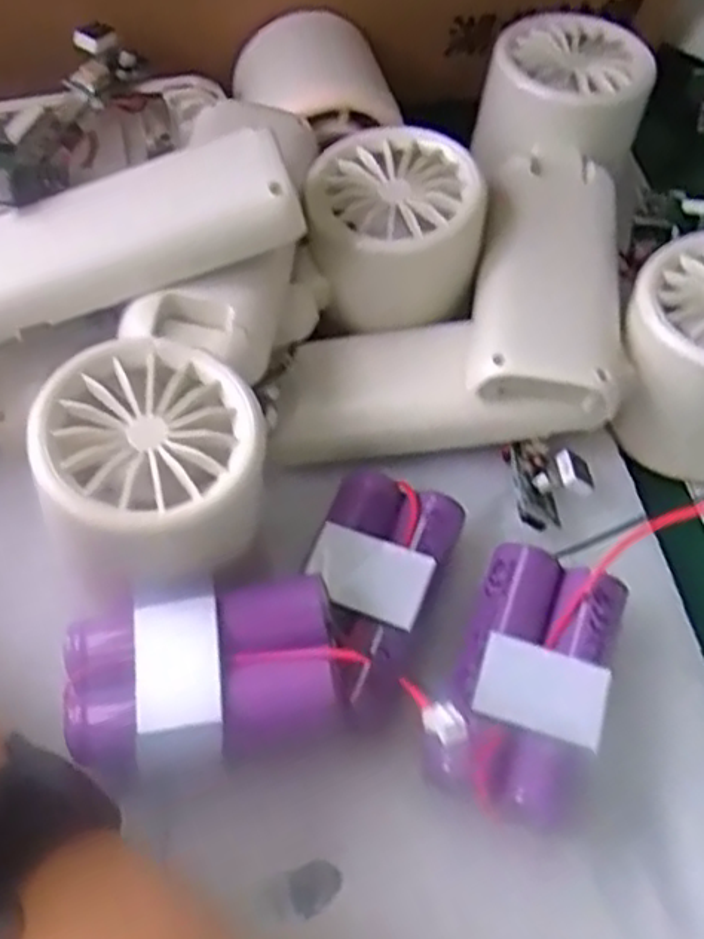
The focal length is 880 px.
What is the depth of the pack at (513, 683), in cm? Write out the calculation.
Endpoints: (576, 568), (486, 805)
True size ~ 6.4 cm
Size in the image = sqrt((576 - 486)**2 + (805 - 568)**2) = 254 px
Distance = focal length * true size / size in the image = 880 * 6.4 / 254 = 22.2 cm
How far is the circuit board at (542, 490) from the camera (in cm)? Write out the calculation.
Endpoints: (538, 440), (559, 527)
True size ~ 2.6 cm
Size in the image = sqrt((559 - 538)**2 + (527 - 440)**2) = 89 px
Distance = focal length * true size / size in the image = 880 * 2.6 / 89 = 25.7 cm
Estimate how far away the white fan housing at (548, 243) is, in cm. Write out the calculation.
Endpoints: (573, 13), (530, 401)
True size ~ 12.9 cm
Size in the image = sqrt((573 - 530)**2 + (401 - 13)**2) = 390 px
Distance = focal length * true size / size in the image = 880 * 12.9 / 390 = 29.1 cm
